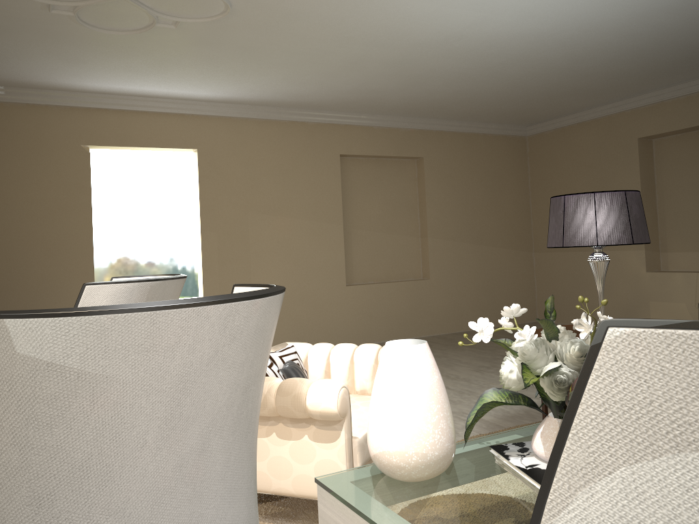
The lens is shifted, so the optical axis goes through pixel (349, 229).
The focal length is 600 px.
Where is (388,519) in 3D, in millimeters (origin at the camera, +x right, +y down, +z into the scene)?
(422, 3116, 6494)

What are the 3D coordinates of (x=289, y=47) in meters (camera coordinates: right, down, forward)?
(-0.41, -1.24, 4.12)

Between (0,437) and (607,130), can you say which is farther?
(607,130)

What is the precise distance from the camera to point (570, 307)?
6826 millimetres

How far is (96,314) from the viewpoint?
0.53 meters

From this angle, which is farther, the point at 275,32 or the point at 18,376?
the point at 275,32

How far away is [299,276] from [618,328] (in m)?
5.59

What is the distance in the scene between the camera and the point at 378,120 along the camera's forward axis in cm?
632

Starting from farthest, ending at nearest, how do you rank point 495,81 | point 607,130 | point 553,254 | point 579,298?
point 553,254 > point 607,130 > point 495,81 > point 579,298

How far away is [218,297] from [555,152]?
6901 mm

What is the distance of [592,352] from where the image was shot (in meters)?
0.30

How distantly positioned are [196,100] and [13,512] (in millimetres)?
5170

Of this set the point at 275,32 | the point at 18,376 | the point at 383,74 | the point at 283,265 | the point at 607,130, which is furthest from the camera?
the point at 607,130

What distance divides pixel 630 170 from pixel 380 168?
2534 millimetres

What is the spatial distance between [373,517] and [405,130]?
166 inches

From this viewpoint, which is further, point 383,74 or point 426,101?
point 426,101

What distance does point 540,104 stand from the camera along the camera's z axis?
620cm

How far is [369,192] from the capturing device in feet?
21.1

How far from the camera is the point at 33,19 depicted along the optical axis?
3.45 metres

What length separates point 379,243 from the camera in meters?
6.45

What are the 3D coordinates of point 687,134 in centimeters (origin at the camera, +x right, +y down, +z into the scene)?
(325, -92, 580)

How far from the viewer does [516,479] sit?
5.20m

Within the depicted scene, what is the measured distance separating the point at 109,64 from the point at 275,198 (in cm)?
198
